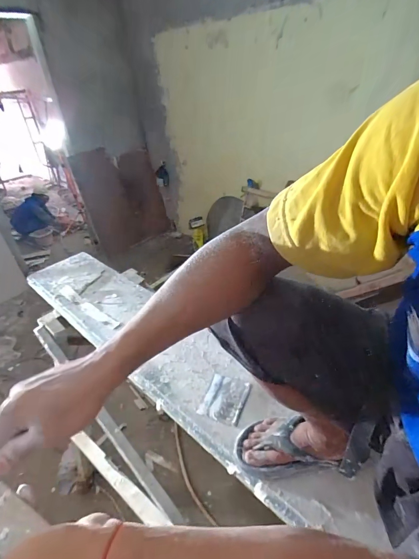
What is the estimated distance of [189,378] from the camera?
0.839 m

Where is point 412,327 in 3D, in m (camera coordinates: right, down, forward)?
(0.191, 0.045, 0.293)

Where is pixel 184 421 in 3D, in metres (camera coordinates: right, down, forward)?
(-0.062, 0.344, 0.755)

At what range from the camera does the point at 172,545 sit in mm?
233

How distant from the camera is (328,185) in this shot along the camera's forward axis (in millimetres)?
270

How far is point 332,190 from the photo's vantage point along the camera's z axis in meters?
0.271

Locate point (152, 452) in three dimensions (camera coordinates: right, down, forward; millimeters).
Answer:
(-361, 1094, 1975)

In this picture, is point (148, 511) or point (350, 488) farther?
point (148, 511)

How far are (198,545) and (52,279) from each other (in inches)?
51.45

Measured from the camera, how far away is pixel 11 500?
10.08 inches

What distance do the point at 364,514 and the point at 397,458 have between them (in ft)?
0.785

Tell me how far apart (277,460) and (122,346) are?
47.5 cm

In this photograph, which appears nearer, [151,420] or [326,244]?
[326,244]

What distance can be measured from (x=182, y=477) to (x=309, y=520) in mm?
1583

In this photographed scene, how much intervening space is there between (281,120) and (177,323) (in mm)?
468

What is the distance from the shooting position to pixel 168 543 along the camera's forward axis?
23.4 cm

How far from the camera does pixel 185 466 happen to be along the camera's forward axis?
197.7 cm

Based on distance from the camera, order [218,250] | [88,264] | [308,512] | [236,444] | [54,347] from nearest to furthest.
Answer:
[218,250]
[308,512]
[236,444]
[54,347]
[88,264]

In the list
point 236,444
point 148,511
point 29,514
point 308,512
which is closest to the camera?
point 29,514

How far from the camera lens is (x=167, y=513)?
0.854 metres

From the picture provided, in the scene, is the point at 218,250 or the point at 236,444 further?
the point at 236,444

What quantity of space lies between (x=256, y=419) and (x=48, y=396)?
0.571 m

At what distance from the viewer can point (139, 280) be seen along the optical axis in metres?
1.315
